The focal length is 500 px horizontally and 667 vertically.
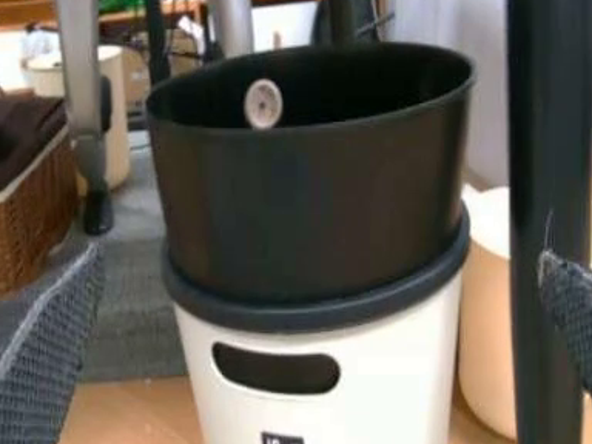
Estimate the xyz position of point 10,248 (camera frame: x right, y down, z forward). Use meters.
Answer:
(-0.556, 0.039, 0.931)

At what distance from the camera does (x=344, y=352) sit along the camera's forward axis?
11.64 inches

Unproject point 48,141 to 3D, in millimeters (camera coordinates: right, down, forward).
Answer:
(-553, -136, 1085)

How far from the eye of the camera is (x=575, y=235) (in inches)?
13.05

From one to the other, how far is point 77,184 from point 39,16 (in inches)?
43.49

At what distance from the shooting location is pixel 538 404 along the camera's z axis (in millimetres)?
373

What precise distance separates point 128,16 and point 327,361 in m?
2.098

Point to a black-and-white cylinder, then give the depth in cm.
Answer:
(316,392), 30.7 cm

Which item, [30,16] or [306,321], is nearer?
[306,321]

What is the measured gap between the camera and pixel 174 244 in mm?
329

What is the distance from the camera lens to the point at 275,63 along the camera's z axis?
455mm

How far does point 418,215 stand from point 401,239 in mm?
14

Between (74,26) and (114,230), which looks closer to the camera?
(74,26)

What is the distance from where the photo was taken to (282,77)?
0.456 m

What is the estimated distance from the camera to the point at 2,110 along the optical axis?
47.50 inches

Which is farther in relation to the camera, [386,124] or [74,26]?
[74,26]

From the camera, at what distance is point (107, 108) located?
3.321 feet

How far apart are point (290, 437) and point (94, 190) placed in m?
0.994
